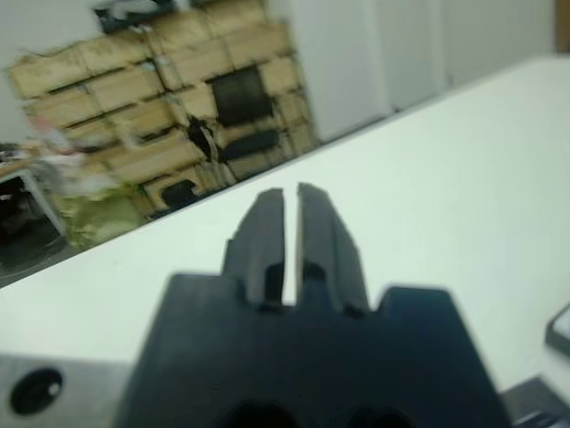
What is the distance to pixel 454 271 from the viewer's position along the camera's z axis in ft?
0.948

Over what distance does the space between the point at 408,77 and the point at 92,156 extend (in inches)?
92.92

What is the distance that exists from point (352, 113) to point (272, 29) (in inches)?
32.11

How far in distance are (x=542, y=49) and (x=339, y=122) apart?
127.8 cm

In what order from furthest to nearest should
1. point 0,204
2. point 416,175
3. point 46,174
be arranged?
point 0,204 → point 46,174 → point 416,175

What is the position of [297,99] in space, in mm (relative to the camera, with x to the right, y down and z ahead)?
(91, -850, 2438)

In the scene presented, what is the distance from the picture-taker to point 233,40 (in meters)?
2.225

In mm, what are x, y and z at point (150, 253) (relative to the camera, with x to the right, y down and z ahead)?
(-209, 61, 506)

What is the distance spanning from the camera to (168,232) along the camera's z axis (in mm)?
553

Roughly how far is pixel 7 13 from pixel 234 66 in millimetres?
1489

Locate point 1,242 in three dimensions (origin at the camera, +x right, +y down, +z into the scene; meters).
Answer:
(-2.411, 0.240, 2.760)

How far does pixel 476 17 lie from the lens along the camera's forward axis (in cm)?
212.3

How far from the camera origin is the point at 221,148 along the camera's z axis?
6.909ft

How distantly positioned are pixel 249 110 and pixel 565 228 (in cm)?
209.9

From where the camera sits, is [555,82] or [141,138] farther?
[141,138]

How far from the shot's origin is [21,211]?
2.760 meters

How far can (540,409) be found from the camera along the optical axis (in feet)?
0.544

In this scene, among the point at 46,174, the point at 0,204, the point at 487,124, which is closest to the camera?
the point at 487,124

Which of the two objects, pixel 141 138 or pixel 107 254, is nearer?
pixel 107 254

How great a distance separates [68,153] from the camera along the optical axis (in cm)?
228.5

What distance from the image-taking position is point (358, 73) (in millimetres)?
2409

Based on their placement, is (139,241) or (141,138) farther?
(141,138)

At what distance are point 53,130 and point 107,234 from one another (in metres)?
0.912
